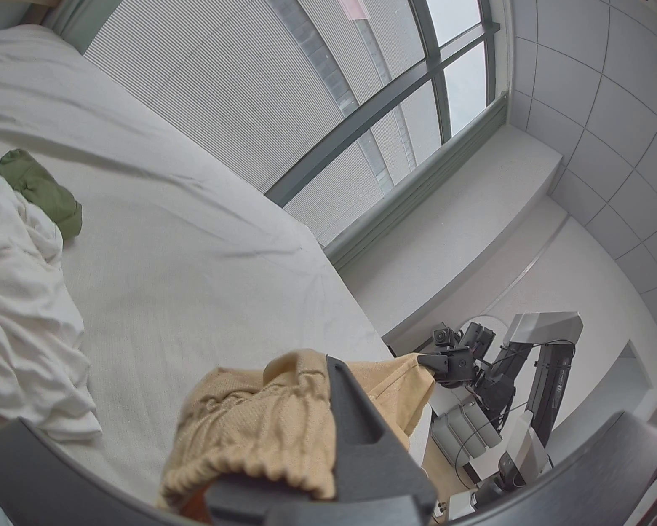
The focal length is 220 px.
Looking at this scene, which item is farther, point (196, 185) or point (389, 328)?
point (389, 328)

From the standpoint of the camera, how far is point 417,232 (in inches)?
81.36

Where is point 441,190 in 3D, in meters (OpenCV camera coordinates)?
(1.182, -0.733, 2.050)

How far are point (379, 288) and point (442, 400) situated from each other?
1527 mm

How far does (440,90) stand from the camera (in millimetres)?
1375

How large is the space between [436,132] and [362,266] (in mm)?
1484

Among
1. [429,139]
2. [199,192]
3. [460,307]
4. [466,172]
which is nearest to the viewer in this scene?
[199,192]

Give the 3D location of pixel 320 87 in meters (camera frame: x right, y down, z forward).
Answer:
(-0.035, -1.043, 1.061)

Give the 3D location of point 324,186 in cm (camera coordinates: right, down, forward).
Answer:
(-2.6, -56.0, 153.9)

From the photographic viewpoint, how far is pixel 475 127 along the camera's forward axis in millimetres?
1728

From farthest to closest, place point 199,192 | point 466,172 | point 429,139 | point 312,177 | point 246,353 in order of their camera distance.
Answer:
point 466,172, point 429,139, point 312,177, point 199,192, point 246,353

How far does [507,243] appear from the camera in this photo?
86.91 inches

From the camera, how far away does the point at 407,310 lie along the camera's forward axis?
1.96 meters

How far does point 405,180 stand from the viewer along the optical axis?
1.83m

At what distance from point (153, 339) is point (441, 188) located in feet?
8.08

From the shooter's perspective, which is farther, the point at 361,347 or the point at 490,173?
the point at 490,173

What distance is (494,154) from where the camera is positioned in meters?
1.88

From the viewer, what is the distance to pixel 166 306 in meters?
0.26

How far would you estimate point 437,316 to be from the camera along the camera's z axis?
7.784ft

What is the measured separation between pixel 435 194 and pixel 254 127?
1.84m

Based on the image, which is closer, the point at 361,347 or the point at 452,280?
the point at 361,347

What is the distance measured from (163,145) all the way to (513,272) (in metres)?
3.18

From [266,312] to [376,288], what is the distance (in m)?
1.75
